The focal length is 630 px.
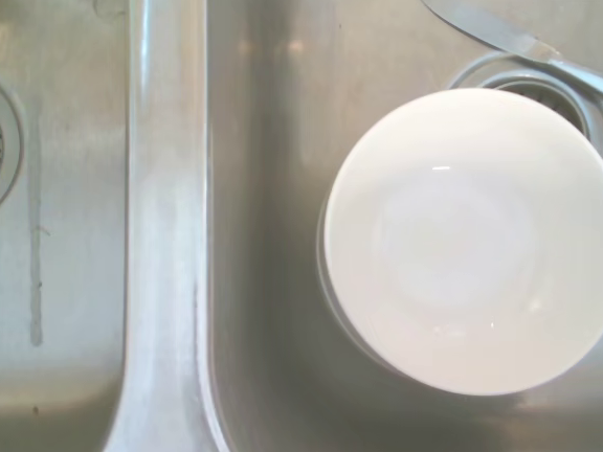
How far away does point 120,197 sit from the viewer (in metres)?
0.404

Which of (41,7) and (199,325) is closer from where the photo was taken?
(199,325)

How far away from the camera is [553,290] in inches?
12.15

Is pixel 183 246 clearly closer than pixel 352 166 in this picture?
Yes

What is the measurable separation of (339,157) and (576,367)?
0.657 feet

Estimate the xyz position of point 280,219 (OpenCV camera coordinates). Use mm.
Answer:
(-14, -4, 402)

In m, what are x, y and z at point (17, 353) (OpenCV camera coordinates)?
(-0.179, 0.080, 0.400)

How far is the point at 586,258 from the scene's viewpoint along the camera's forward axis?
303mm

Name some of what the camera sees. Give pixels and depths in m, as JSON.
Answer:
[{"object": "knife", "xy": [518, 47], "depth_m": 0.408}, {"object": "steel divider", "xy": [165, 234], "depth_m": 0.219}, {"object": "drain", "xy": [534, 89], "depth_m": 0.408}]

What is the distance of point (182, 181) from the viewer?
0.222 meters

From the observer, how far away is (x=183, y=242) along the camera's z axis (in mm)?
219

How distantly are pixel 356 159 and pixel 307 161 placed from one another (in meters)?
0.106

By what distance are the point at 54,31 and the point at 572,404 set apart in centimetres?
40.5

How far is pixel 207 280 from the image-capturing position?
21.9 cm

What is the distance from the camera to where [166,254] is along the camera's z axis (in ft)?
0.717

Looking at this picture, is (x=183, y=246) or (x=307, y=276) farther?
(x=307, y=276)

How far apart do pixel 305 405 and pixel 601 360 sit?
0.631 ft

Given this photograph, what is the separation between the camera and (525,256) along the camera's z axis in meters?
0.318
